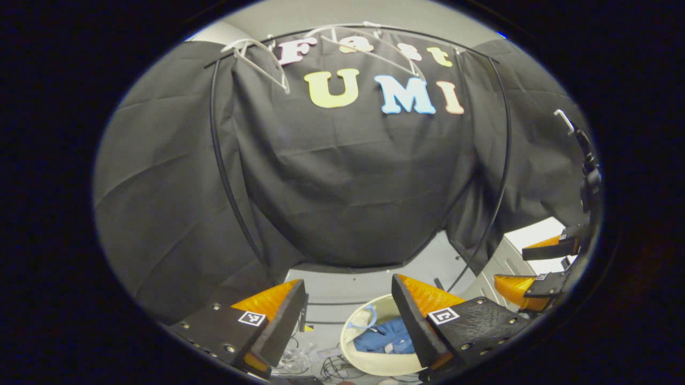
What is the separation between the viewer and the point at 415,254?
1104mm

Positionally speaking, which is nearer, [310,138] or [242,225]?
[242,225]

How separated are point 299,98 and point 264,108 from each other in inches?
8.38

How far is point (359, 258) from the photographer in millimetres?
1104

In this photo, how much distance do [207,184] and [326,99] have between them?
0.821 metres

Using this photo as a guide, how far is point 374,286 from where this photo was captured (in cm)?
88.7

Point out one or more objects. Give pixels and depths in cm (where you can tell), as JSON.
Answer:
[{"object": "laundry hamper", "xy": [357, 320]}, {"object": "blue clothes", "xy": [388, 338]}, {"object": "grey floor", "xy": [353, 289], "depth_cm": 88.5}, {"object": "black cloth wall", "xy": [343, 177], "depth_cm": 92.4}]

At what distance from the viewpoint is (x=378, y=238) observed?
3.491 feet

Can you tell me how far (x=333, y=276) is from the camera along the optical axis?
1.006m

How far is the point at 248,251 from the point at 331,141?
880 millimetres

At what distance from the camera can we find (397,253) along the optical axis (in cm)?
108.8

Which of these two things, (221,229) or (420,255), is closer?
(221,229)

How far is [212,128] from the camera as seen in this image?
12.41 inches

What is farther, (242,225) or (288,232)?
(288,232)

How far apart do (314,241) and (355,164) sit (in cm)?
61.4

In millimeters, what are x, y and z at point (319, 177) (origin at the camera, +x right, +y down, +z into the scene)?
(-122, -107, 916)

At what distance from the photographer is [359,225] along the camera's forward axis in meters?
1.025

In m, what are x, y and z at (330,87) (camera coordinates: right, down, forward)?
(-0.065, -0.699, 0.808)
